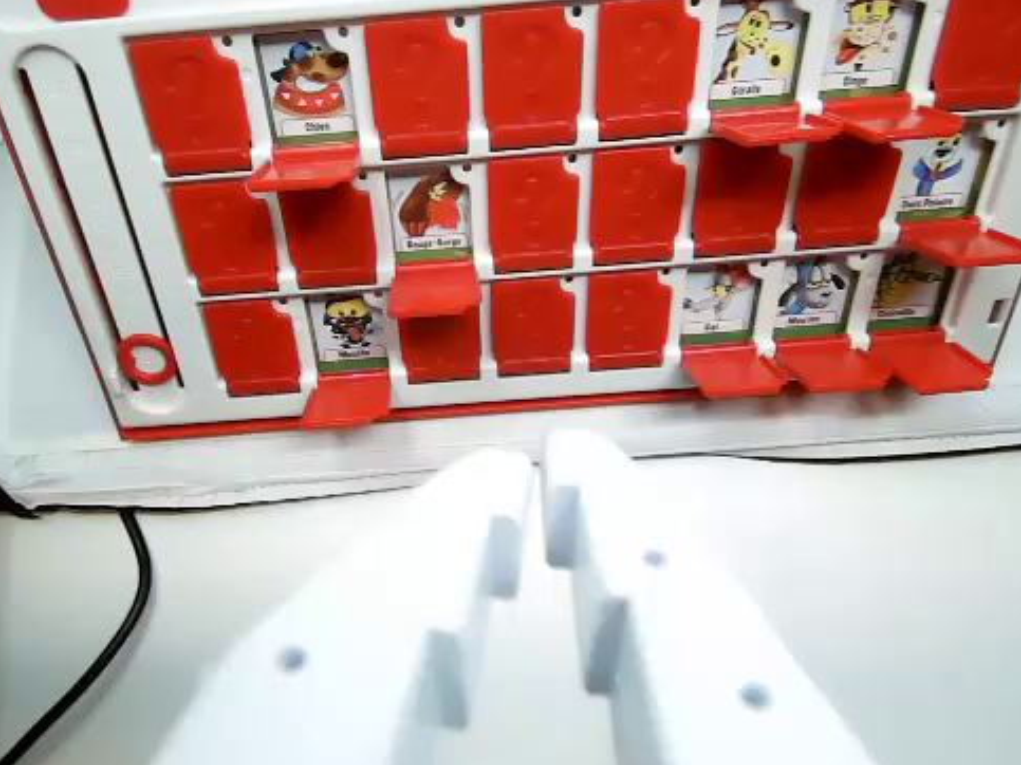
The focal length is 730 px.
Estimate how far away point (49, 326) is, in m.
0.287
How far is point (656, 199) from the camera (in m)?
0.225
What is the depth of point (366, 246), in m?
0.230
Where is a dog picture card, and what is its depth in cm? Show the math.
Pixel: (874, 15)
Opposite edges: (830, 33), (911, 48)
Size in pixels = √((911 − 830)² + (48 − 33)²) = 82 px
True size ≈ 2.3 cm
Distance from the camera = focal length × true size / size in pixels = 730 × 2.3 / 82 = 20.5 cm
